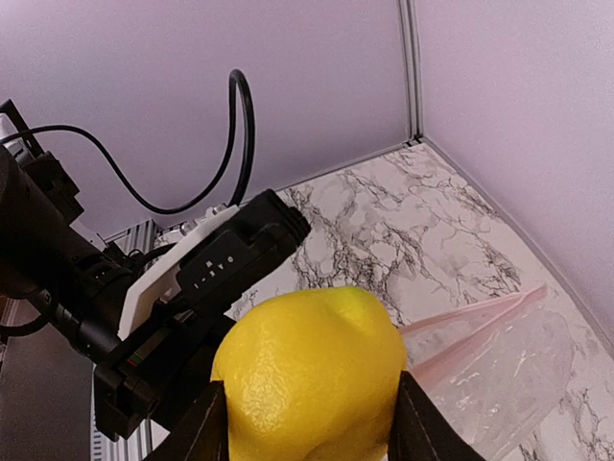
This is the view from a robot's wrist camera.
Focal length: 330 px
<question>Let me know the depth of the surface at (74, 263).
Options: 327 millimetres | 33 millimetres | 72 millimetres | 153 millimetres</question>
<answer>153 millimetres</answer>
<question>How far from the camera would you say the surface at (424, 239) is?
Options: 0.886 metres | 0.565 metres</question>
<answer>0.565 metres</answer>
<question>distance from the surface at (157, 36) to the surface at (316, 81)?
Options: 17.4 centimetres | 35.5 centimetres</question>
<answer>35.5 centimetres</answer>
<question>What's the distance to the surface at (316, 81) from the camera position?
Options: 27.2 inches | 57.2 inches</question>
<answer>27.2 inches</answer>
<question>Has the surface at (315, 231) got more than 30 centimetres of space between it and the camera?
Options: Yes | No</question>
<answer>Yes</answer>
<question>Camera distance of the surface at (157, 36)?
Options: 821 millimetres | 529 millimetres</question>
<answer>529 millimetres</answer>
